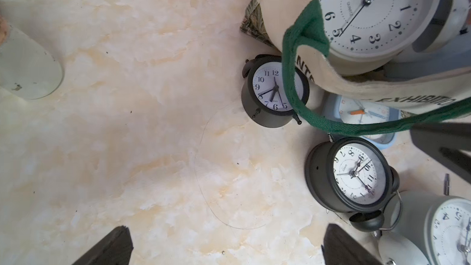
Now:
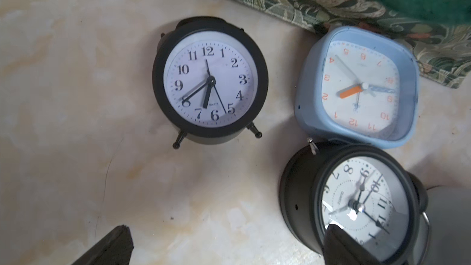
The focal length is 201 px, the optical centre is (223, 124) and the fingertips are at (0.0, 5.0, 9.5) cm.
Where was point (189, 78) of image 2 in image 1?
[263, 84]
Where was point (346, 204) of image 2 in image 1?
[348, 172]
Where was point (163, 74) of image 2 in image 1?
[252, 78]
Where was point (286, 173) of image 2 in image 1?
[310, 154]
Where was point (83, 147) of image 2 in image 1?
[194, 111]
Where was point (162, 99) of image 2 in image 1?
[251, 90]
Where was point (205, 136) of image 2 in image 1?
[270, 114]
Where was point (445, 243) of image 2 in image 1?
[410, 215]
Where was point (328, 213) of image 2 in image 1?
[336, 174]
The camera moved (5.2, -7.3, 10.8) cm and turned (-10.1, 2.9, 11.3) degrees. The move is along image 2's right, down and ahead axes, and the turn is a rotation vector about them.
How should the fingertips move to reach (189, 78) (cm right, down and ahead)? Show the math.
Match in image 1: (263, 84)
Lens distortion: small
Corrected for the turn = (263, 84) rotated by (10.1, -2.9, -11.3) degrees = (242, 40)
Parallax in x = 242 − 189 = 53 px
Pixels from centre = 242 − 223 = 19 px
Depth = (focal length × move right − pixels from centre × move ahead) ÷ parallax = (201 × 5.2 − 19 × 10.8) ÷ 53 = (1045.2 − 205.2) ÷ 53 = 840 ÷ 53 = 15.8 cm
Right of the camera ≈ -2.7 cm
Down from the camera ≈ -3.4 cm
From the fingertips = (right, down, depth) − fingertips = (-2.7, -3.4, 15.8) − (0.0, 5.0, 9.5) = (-2.7, -8.4, 6.3) cm
Would closing now pinch that exact spot? no
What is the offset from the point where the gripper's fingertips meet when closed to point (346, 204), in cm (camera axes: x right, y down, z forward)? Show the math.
Match in image 1: (348, 172)
Lens distortion: small
Corrected for the turn = (348, 172) rotated by (10.1, -2.9, -11.3) degrees = (336, 112)
Parallax in y = 112 − 204 = -92 px
Pixels from centre = 112 − 124 = -12 px
Depth = (focal length × move down − pixels from centre × move ahead) ÷ parallax = (201 × (-7.3) − (-12) × 10.8) ÷ (-92) = (-1467.3 − (-129.6)) ÷ (-92) = -1337.7 ÷ (-92) = 14.5 cm
Right of the camera ≈ 8.8 cm
Down from the camera ≈ 5.5 cm
From the fingertips = (right, down, depth) − fingertips = (8.8, 5.5, 14.5) − (0.0, 5.0, 9.5) = (8.8, 0.5, 5.0) cm
Would closing now pinch that exact spot? no
